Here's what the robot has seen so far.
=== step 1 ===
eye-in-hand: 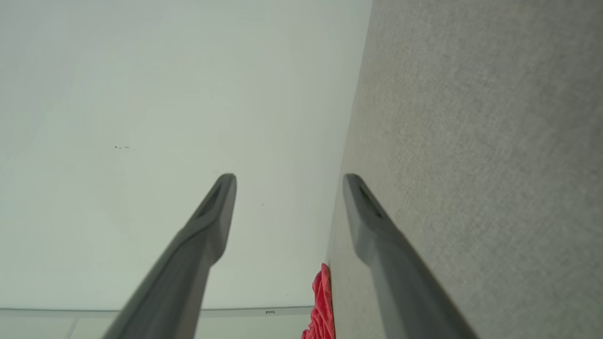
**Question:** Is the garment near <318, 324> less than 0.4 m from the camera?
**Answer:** no

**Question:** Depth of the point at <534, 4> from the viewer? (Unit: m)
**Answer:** 0.126 m

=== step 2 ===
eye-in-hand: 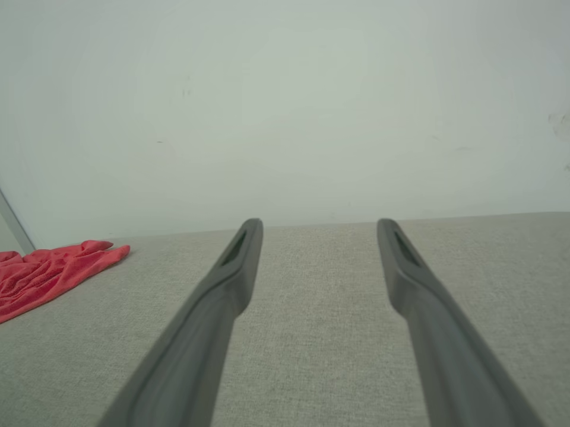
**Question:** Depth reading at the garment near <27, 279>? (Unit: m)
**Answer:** 0.464 m

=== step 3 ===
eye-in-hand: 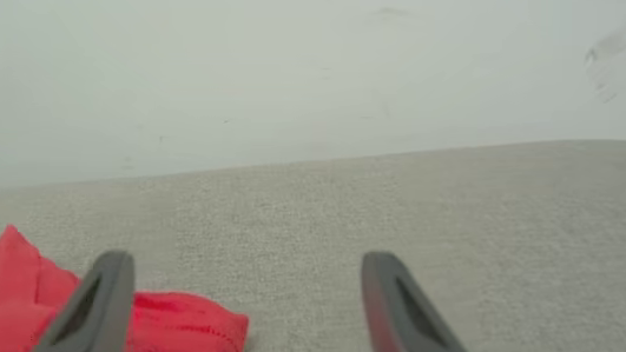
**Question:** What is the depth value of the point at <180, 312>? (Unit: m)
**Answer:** 0.231 m

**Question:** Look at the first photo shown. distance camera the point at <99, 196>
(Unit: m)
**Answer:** 0.746 m

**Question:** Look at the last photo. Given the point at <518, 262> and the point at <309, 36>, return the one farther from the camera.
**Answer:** the point at <309, 36>

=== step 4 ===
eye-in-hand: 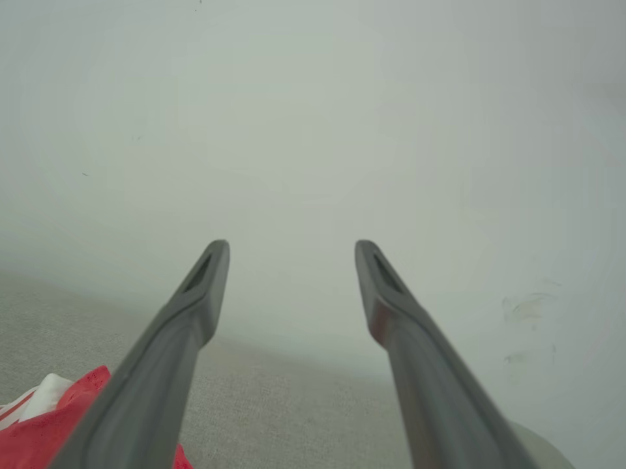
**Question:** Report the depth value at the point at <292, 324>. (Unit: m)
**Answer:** 0.610 m

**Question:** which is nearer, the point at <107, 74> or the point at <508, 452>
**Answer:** the point at <508, 452>

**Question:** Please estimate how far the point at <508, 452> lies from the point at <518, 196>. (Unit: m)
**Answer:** 0.561 m

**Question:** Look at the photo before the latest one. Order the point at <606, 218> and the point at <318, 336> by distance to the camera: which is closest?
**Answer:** the point at <318, 336>

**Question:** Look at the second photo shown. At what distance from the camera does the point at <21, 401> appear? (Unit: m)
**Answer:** 0.280 m

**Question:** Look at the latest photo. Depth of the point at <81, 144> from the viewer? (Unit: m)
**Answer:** 0.581 m

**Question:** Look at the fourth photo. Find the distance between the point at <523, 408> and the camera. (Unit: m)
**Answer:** 0.597 m

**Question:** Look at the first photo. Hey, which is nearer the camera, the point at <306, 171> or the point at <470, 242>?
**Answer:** the point at <470, 242>

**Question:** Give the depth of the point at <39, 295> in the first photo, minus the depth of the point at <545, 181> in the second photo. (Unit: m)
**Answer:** 0.522 m

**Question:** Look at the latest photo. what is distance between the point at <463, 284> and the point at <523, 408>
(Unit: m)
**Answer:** 0.271 m

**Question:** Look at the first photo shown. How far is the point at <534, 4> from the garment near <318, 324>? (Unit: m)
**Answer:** 0.599 m

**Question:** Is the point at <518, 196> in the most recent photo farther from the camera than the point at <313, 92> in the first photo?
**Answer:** no

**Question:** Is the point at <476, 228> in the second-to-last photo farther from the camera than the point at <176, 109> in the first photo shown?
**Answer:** no

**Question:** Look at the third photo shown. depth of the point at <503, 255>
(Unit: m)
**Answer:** 0.311 m

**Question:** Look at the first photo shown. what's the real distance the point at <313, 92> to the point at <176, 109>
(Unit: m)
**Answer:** 0.317 m

